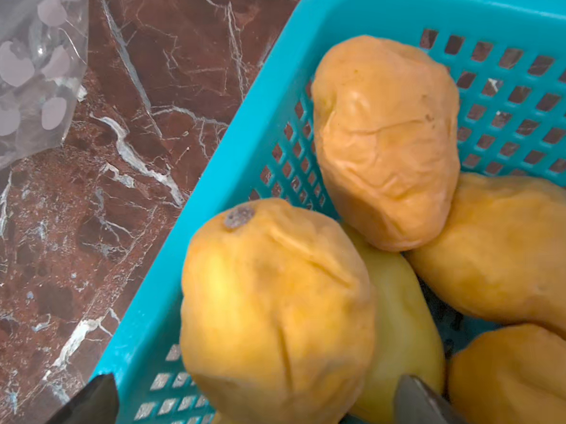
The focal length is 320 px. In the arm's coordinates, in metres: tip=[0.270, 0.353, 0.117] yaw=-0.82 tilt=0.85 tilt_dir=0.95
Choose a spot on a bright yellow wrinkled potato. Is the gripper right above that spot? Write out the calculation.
Bright yellow wrinkled potato: at (278, 307)
Where the gripper would land: (255, 388)
Offset right in the image ≈ 0.011 m
Offset up in the image ≈ 0.020 m
Image right, in the arm's axes = (cos(yaw), sin(yaw)) = (cos(-0.82), sin(-0.82)) = (0.682, -0.731)
Image up, in the arm's axes = (-sin(yaw), cos(yaw)) = (0.731, 0.682)
Move = offset right * image right + offset up * image up = 0.011 * (0.682, -0.731) + 0.020 * (0.731, 0.682) = (0.022, 0.006) m
New position = tip + move = (0.270, 0.353) + (0.022, 0.006) = (0.292, 0.359) m
Length of the move = sqrt(0.022^2 + 0.006^2) = 0.023 m
Lined up (within 0.02 m)? 0.023 >= 0.02, so no
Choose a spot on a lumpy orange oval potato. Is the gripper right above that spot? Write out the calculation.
Lumpy orange oval potato: at (383, 93)
Where the gripper would land: (255, 388)
Offset right in the image ≈ 0.047 m
Offset up in the image ≈ 0.090 m
Image right, in the arm's axes = (cos(yaw), sin(yaw)) = (cos(-0.82), sin(-0.82)) = (0.682, -0.731)
Image up, in the arm's axes = (-sin(yaw), cos(yaw)) = (0.731, 0.682)
Move = offset right * image right + offset up * image up = 0.047 * (0.682, -0.731) + 0.090 * (0.731, 0.682) = (0.098, 0.027) m
New position = tip + move = (0.270, 0.353) + (0.098, 0.027) = (0.368, 0.380) m
Length of the move = sqrt(0.098^2 + 0.027^2) = 0.102 m
Lined up (within 0.02 m)? 0.102 >= 0.02, so no
